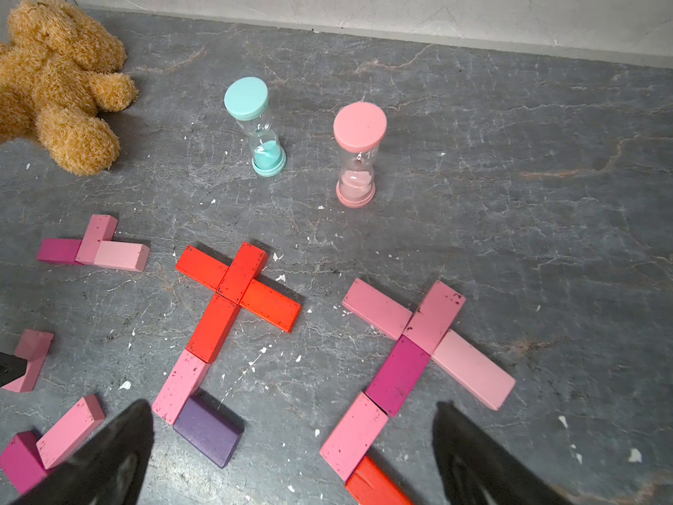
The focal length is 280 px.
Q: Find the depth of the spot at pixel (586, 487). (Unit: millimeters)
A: 244 millimeters.
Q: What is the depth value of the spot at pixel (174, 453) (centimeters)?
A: 25.0 centimeters.
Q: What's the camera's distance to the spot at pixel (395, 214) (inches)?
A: 12.8 inches.
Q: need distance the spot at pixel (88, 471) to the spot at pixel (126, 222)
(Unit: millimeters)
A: 361 millimeters.
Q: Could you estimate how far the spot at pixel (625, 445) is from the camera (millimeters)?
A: 254 millimeters.
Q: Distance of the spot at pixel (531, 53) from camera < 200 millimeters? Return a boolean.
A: False
